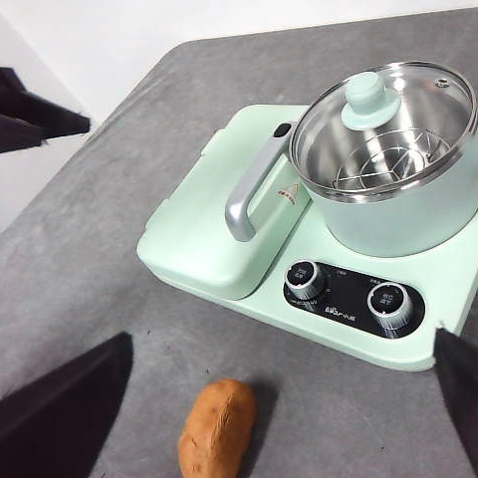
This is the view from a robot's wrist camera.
If a robot asked for the leftmost of the knob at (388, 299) and the potato picked the knob, did it make a mistake?
[a] no [b] yes
Answer:
[b]
Which direction in the camera image, right or left, would you advise sending the gripper so it ends up nearer the lid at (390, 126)?
[a] right [b] left
Answer:
[a]
If this photo were mirrored horizontally, which would appear on the right, the potato or the lid?
[a] the potato [b] the lid
Answer:
[a]
In a vertically flipped version of this photo, is the knob on the right or left?
[a] right [b] left
Answer:
[a]
If fog creeps into the image from the bottom edge, which of the knob or the lid is swallowed first?
[a] the lid [b] the knob
Answer:
[b]
